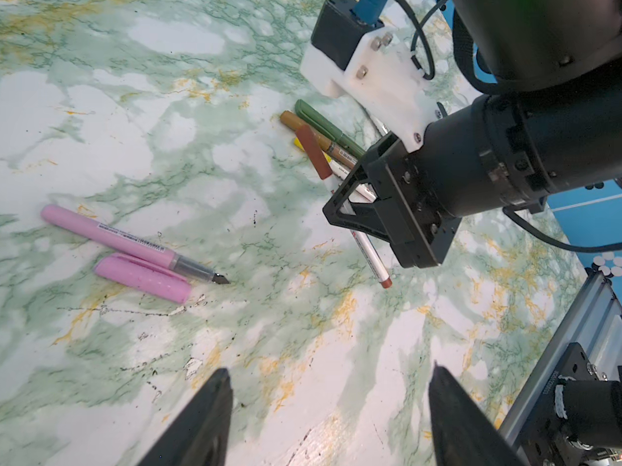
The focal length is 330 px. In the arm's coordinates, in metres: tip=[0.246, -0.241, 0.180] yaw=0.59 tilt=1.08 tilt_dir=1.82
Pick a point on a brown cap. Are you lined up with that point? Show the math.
Brown cap: pixel (306, 146)
Spot straight below the gripper: (189, 391)
Error right in the picture ≈ 0.059 m
Error up in the picture ≈ 0.180 m
Picture right, in the arm's axes = (cos(yaw), sin(yaw)) = (cos(0.59), sin(0.59)) = (0.831, 0.556)
Picture up, in the arm's axes = (-sin(yaw), cos(yaw)) = (-0.556, 0.831)
Move = error right * picture right + error up * picture up = 0.059 * (0.831, 0.556) + 0.180 * (-0.556, 0.831) = (-0.051, 0.182) m
New position = tip + move = (0.246, -0.241) + (-0.051, 0.182) = (0.195, -0.059) m
Length of the move = sqrt((-0.051)^2 + 0.182^2) = 0.189 m
Lined up (within 0.02 m)? 0.189 >= 0.02, so no
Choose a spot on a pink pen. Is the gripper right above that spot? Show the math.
Pink pen: pixel (81, 225)
Spot straight below the gripper: (189, 391)
Error right in the picture ≈ -0.084 m
Error up in the picture ≈ 0.086 m
Picture right, in the arm's axes = (cos(yaw), sin(yaw)) = (cos(0.59), sin(0.59)) = (0.831, 0.556)
Picture up, in the arm's axes = (-sin(yaw), cos(yaw)) = (-0.556, 0.831)
Move = error right * picture right + error up * picture up = -0.084 * (0.831, 0.556) + 0.086 * (-0.556, 0.831) = (-0.118, 0.025) m
New position = tip + move = (0.246, -0.241) + (-0.118, 0.025) = (0.128, -0.216) m
Length of the move = sqrt((-0.118)^2 + 0.025^2) = 0.121 m
Lined up (within 0.02 m)? 0.121 >= 0.02, so no
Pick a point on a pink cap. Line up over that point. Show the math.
Pink cap: pixel (124, 269)
Spot straight below the gripper: (189, 391)
Error right in the picture ≈ -0.055 m
Error up in the picture ≈ 0.064 m
Picture right, in the arm's axes = (cos(yaw), sin(yaw)) = (cos(0.59), sin(0.59)) = (0.831, 0.556)
Picture up, in the arm's axes = (-sin(yaw), cos(yaw)) = (-0.556, 0.831)
Move = error right * picture right + error up * picture up = -0.055 * (0.831, 0.556) + 0.064 * (-0.556, 0.831) = (-0.081, 0.023) m
New position = tip + move = (0.246, -0.241) + (-0.081, 0.023) = (0.165, -0.218) m
Length of the move = sqrt((-0.081)^2 + 0.023^2) = 0.084 m
Lined up already (within 0.02 m)? 0.084 >= 0.02, so no
